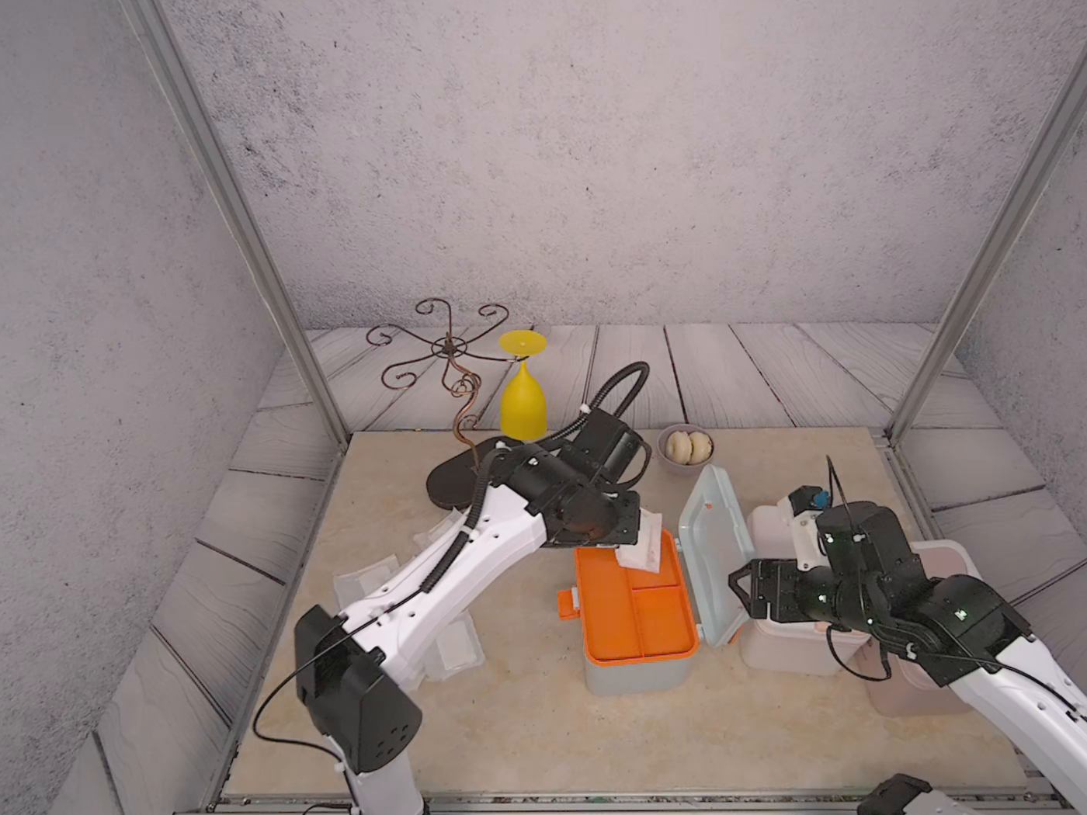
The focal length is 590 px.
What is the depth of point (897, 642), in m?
0.49
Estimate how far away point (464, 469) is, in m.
1.15
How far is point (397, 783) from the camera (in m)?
0.58
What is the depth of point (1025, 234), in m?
0.91
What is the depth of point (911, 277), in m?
1.01
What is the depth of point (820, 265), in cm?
99.2
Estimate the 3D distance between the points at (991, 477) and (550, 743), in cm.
85.7
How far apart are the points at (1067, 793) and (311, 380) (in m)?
1.20
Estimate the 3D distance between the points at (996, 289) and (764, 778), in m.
0.86
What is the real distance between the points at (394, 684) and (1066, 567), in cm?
92.1
